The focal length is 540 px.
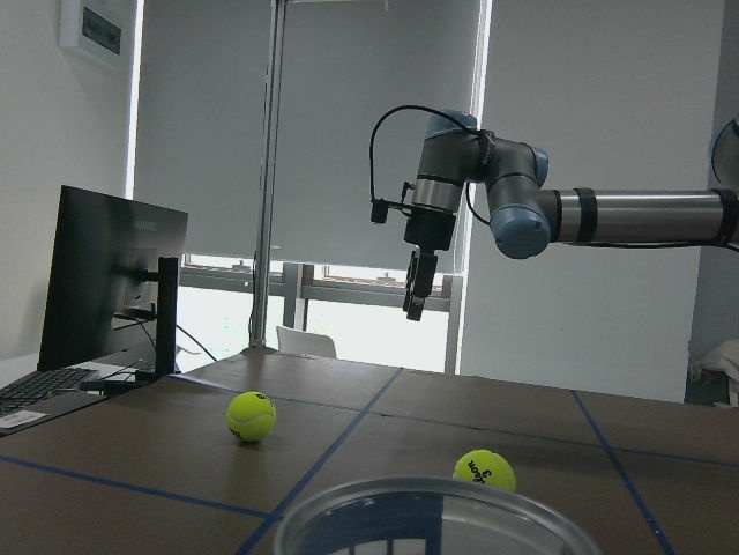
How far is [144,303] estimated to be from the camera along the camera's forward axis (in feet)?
3.949

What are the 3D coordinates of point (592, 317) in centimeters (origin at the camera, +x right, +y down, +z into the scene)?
(102.9, 17.3, 247.0)

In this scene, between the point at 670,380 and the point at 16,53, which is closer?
the point at 16,53

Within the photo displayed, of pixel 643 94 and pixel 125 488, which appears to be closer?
pixel 125 488

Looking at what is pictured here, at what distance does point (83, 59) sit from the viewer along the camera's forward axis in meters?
2.490

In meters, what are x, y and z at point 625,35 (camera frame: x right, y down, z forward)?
(1.136, -1.086, 2.374)

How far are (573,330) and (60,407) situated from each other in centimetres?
214.9

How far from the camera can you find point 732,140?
0.816 metres

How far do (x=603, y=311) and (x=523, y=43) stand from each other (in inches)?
50.40

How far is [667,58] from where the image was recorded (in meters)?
2.350

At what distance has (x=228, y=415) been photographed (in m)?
0.743

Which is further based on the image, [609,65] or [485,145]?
[609,65]

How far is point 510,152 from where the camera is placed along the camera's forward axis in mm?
808

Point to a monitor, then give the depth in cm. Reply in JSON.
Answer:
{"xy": [110, 279], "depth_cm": 105.1}

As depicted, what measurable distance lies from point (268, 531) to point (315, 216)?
228.6 centimetres

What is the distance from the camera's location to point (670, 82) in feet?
7.721

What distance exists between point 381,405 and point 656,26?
7.502 ft

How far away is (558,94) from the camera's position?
243.7 cm
